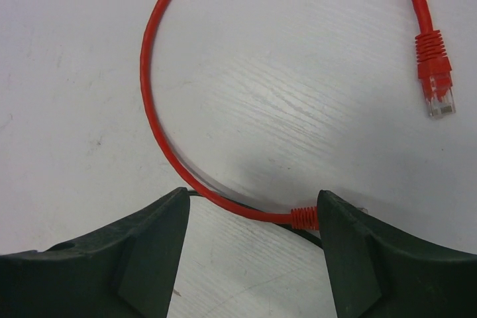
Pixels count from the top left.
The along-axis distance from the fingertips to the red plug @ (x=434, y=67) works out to 0.042 m.
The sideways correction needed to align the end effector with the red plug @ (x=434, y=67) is 0.090 m right.
